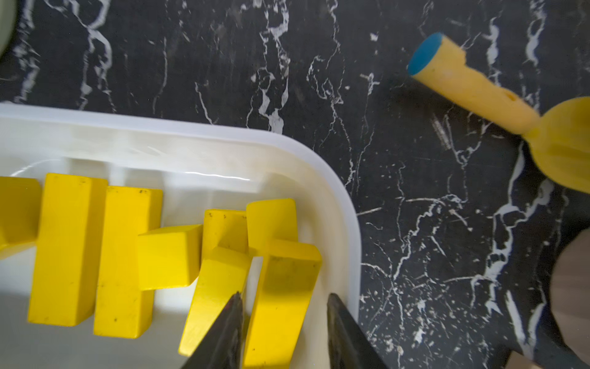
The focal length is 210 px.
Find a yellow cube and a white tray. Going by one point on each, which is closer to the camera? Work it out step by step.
Yellow cube: at (292, 264), depth ~ 10.9 cm
White tray: at (214, 167), depth ~ 14.4 cm
Comparison: 10.9 < 14.4
Closer to the camera: yellow cube
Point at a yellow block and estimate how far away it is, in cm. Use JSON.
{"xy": [72, 209], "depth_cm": 13.2}
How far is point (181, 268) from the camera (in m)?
0.12
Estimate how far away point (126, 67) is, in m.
0.15
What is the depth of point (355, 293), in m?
0.09
